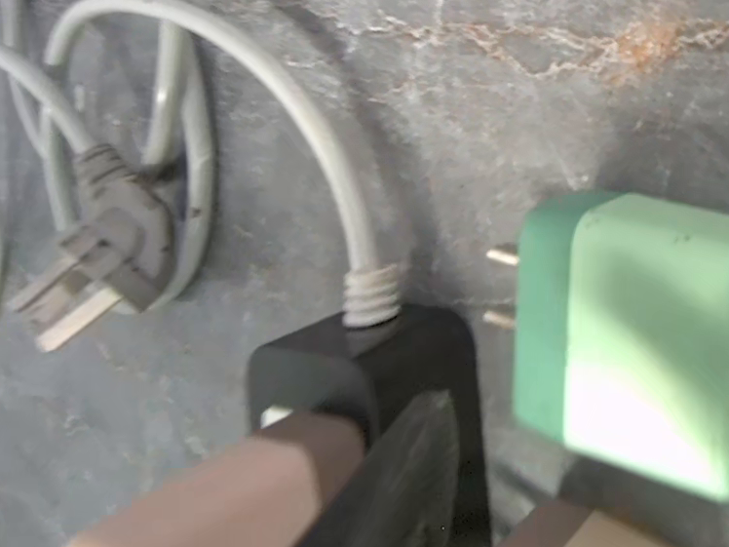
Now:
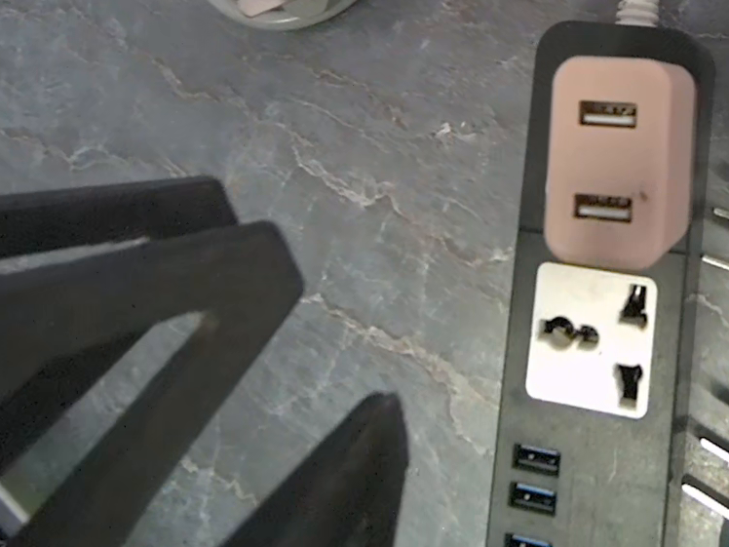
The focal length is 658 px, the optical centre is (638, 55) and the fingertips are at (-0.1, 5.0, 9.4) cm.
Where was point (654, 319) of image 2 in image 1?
out of view
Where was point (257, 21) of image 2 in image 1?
[126, 307]
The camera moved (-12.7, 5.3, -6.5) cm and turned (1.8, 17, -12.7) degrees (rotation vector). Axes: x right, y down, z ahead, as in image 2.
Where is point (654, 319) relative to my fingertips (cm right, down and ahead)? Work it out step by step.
Match in image 1: out of view, so can't triangulate
Depth ≈ 17.6 cm
Right of the camera ≈ 0.4 cm
Down from the camera ≈ 6.6 cm
From the fingertips = (right, down, depth) - fingertips = (0.4, 6.6, 17.6) - (-0.1, 5.0, 9.4) = (0.5, 1.6, 8.2) cm
Would the fingertips close on that exact spot? no
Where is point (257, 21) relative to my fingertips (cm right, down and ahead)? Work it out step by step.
Match in image 1: (126, 307)
Lens distortion: small
Without the rotation = (126, 307) rotated by (-1.8, -17, 12.7) degrees = (-383, 240)
Disparity in x = -383 - 257 = -640 px
Pixels from centre = -383 - 638 = -1021 px
Depth = (focal length × move right - pixels from centre × move ahead) / disparity = (658 × (-12.7) - (-1021) × (-6.5)) / (-640) = (-8356.6 - 6636.5) / (-640) = -14993.1 / (-640) = 23.4 cm
Right of the camera = (x - centre x) × depth / focal length = (257 - 638) × 23.4 / 658 = -13.5 cm
Down from the camera = (y - centre y) × depth / focal length = (21 - 55) × 23.4 / 658 = -1.2 cm
From the fingertips = (right, down, depth) - fingertips = (-13.5, -1.2, 23.4) - (-0.1, 5.0, 9.4) = (-13.4, -6.2, 14.0) cm
Would the fingertips close on that exact spot? no
